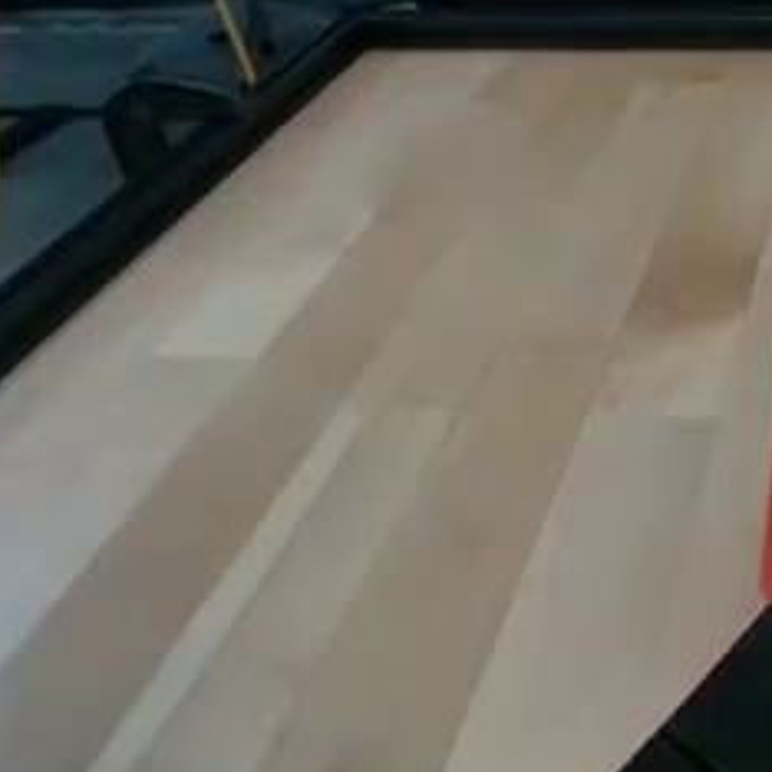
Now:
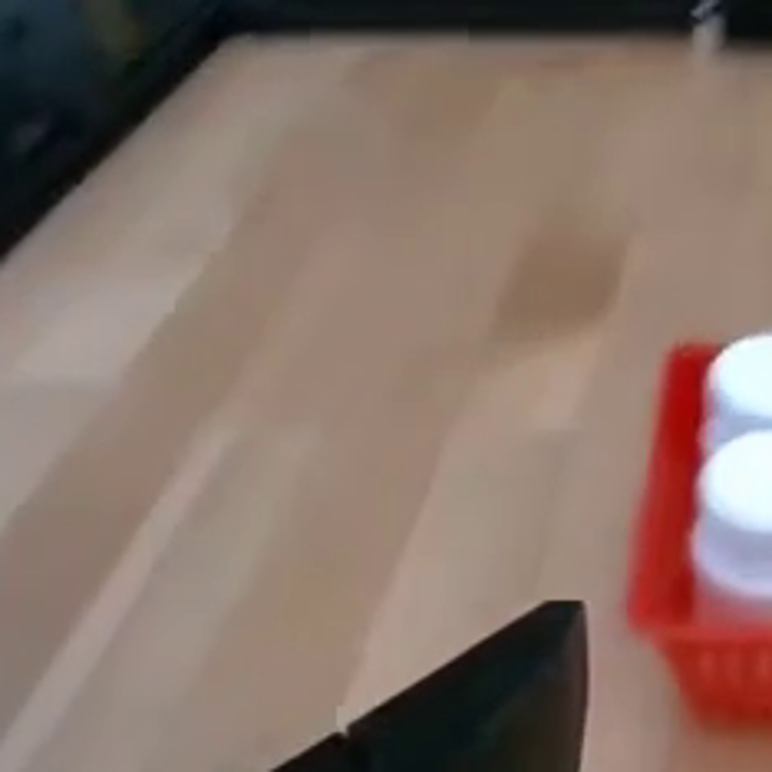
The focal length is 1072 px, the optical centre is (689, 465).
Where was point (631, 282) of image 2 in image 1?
[769, 276]
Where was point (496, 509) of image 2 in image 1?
[634, 491]
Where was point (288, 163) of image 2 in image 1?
[423, 163]
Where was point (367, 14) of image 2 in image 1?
[501, 28]
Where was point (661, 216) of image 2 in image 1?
out of view
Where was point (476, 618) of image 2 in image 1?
[616, 597]
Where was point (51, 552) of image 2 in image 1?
[188, 518]
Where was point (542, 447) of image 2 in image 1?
[681, 432]
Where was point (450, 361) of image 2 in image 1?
[585, 348]
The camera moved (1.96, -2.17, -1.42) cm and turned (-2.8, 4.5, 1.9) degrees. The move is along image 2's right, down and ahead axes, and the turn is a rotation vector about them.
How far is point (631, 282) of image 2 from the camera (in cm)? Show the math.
In image 1: (769, 276)
Lens distortion: small
With the camera's turn undone = (769, 276) rotated by (2.8, -4.5, -1.9) degrees = (678, 221)
Parallax in y = 221 − 282 = -61 px
Pixels from centre = 221 − 465 = -244 px
Depth = (focal length × move down − pixels from centre × move ahead) / parallax = (1072 × (-2.17) − (-244) × (-1.42)) / (-61) = (-2326.24 − 346.48) / (-61) = -2672.72 / (-61) = 43.8 cm
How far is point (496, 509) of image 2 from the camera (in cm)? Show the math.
In image 1: (634, 491)
Lens distortion: small
With the camera's turn undone = (634, 491) rotated by (2.8, -4.5, -1.9) degrees = (549, 442)
Parallax in y = 442 − 509 = -67 px
Pixels from centre = 442 − 465 = -23 px
Depth = (focal length × move down − pixels from centre × move ahead) / parallax = (1072 × (-2.17) − (-23) × (-1.42)) / (-67) = (-2326.24 − 32.66) / (-67) = -2358.9 / (-67) = 35.2 cm
